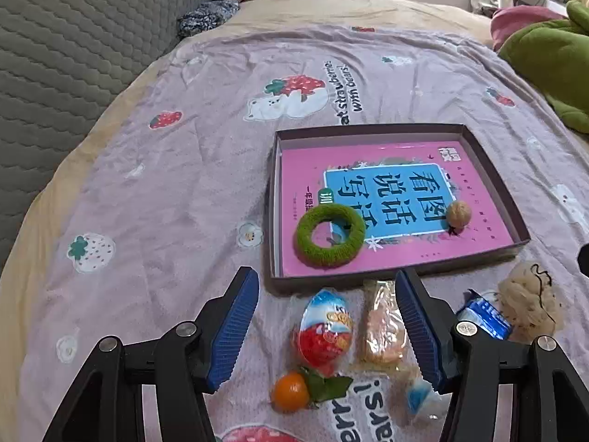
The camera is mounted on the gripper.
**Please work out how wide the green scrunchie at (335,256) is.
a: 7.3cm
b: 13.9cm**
a: 7.3cm

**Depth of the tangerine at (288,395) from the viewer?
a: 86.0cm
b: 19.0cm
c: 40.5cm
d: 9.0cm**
b: 19.0cm

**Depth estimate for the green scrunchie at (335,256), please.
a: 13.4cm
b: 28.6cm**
b: 28.6cm

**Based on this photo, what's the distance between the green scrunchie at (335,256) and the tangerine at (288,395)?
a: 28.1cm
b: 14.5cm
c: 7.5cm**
b: 14.5cm

